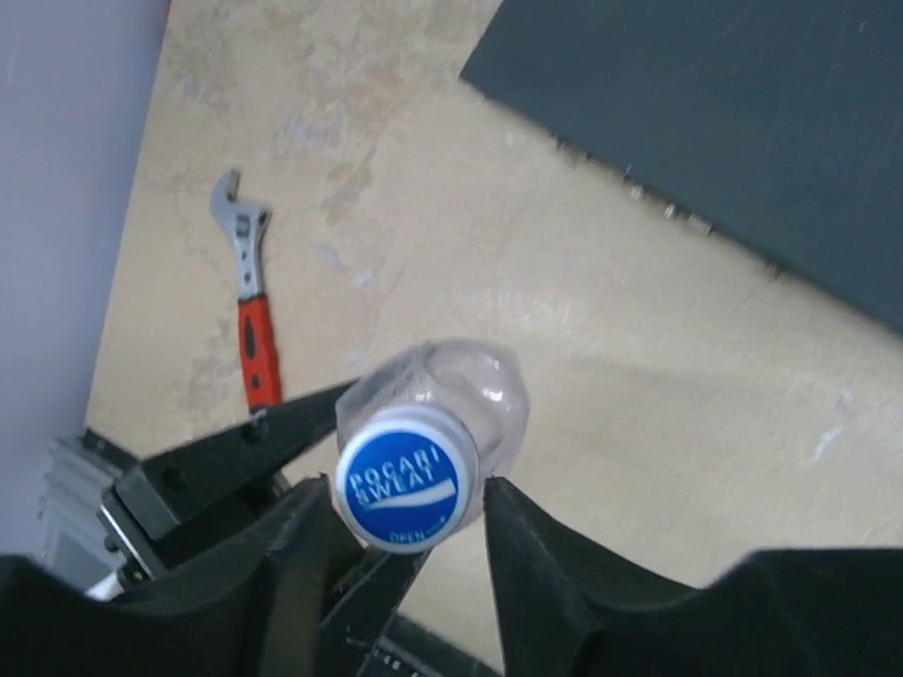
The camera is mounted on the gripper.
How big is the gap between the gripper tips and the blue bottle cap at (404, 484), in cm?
1.7 centimetres
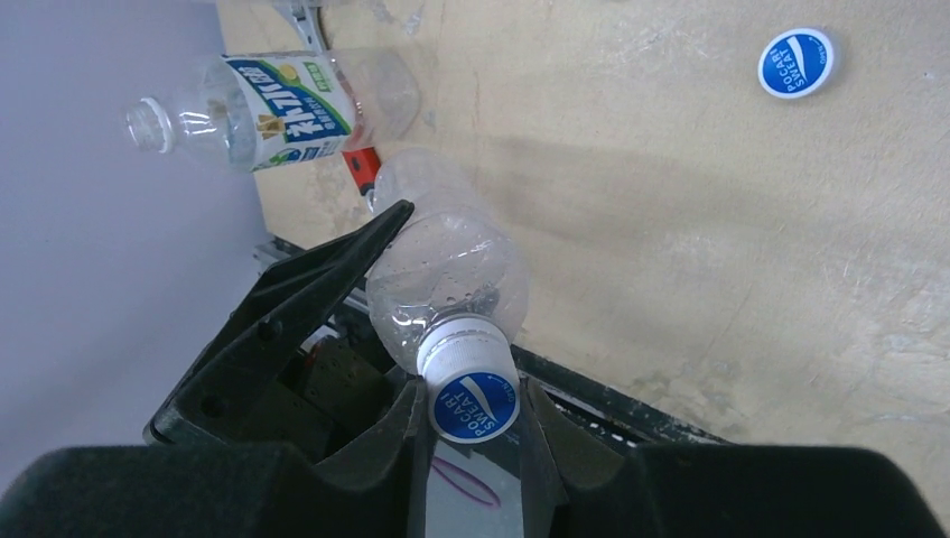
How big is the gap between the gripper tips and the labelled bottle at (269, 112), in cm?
24.3 centimetres
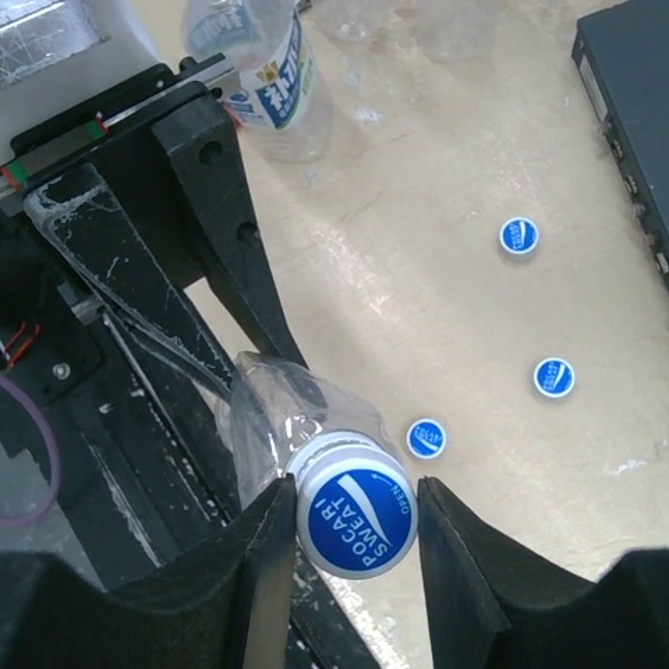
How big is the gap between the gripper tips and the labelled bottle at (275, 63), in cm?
32.1 centimetres
